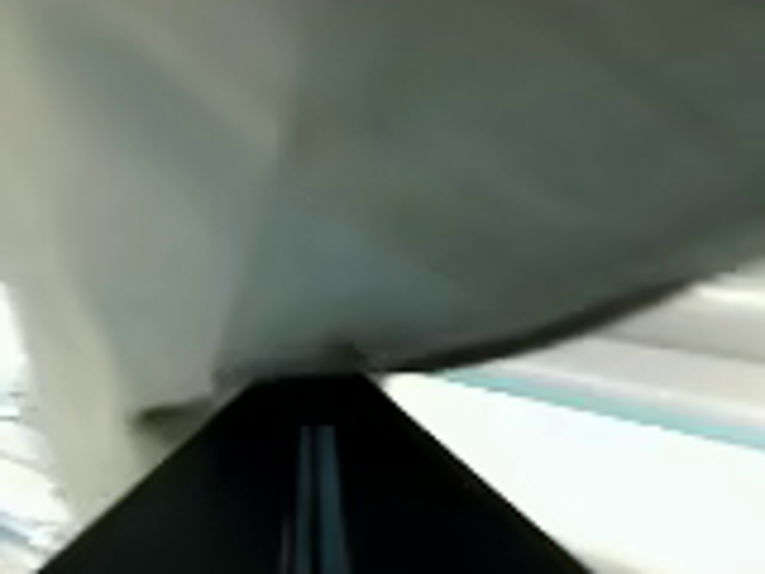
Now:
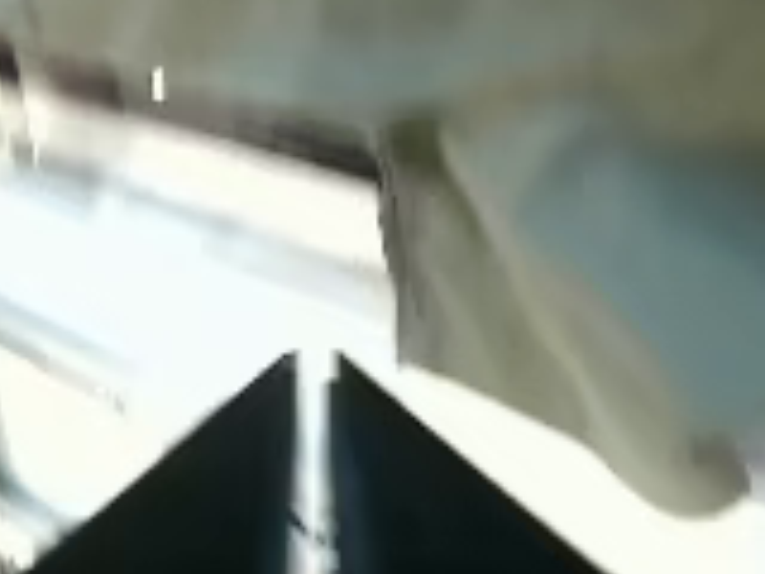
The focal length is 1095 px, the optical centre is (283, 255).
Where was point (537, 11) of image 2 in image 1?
out of view
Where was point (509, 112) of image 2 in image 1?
out of view
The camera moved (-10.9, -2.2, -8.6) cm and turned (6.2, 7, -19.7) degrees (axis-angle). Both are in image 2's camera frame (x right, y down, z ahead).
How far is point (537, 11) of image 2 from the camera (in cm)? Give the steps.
Match in image 1: out of view, so can't triangulate
Estimated depth ≈ 23.5 cm
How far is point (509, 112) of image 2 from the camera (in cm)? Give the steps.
Match in image 1: out of view, so can't triangulate
Estimated depth ≈ 24.7 cm
